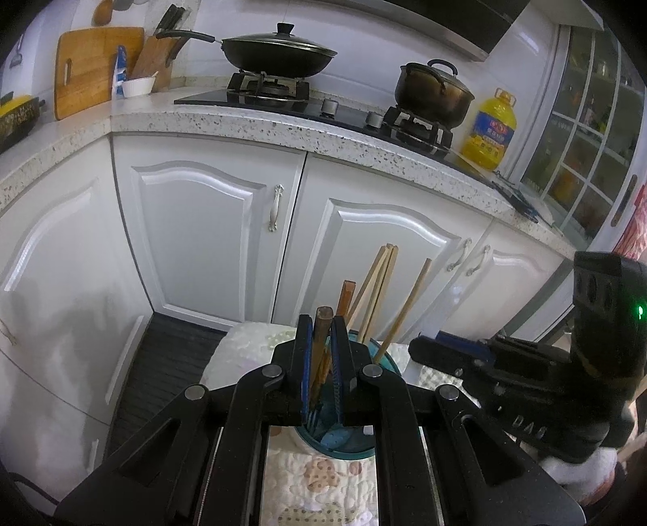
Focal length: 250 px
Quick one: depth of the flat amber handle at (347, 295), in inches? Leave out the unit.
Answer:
8
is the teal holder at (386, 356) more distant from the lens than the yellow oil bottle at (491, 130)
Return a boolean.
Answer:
False
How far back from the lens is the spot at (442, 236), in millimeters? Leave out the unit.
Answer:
521
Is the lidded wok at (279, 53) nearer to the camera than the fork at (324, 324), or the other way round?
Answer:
fork
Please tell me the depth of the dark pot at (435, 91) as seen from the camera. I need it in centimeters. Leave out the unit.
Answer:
47
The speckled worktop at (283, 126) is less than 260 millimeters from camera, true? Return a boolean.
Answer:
False
